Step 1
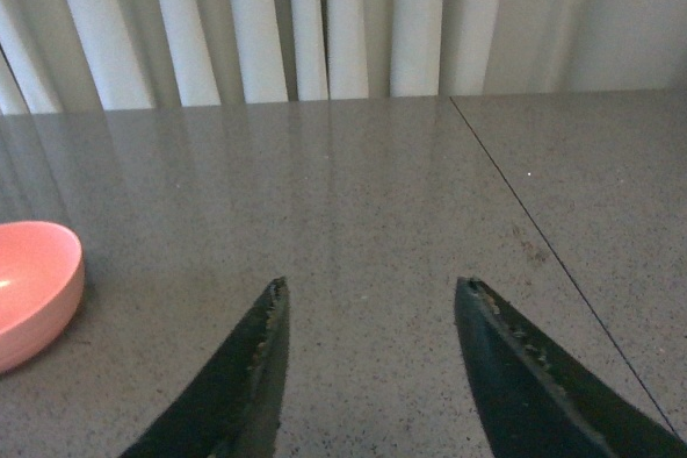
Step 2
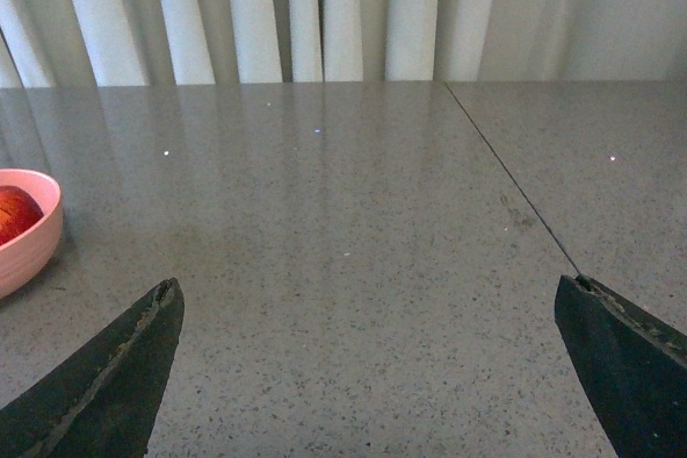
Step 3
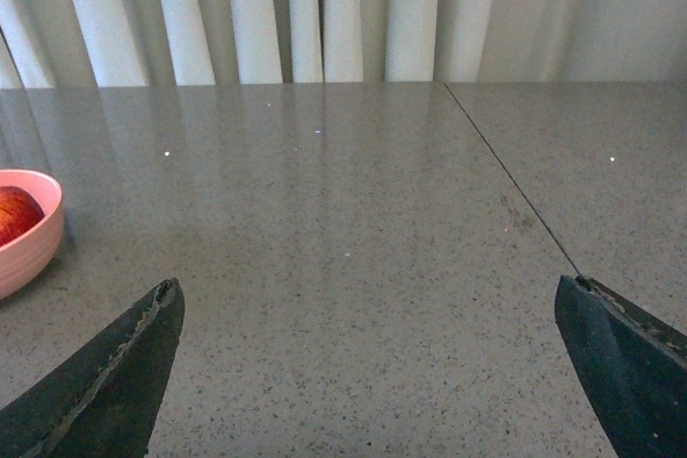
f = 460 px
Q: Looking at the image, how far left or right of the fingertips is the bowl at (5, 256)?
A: 198 mm left.
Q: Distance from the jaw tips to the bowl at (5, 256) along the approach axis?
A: 142 mm.
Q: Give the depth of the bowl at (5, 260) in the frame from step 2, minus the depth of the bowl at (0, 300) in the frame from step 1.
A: -86 mm.
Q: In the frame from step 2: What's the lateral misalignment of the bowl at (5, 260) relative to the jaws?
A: 199 mm left.
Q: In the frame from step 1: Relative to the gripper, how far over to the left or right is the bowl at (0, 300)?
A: 262 mm left.
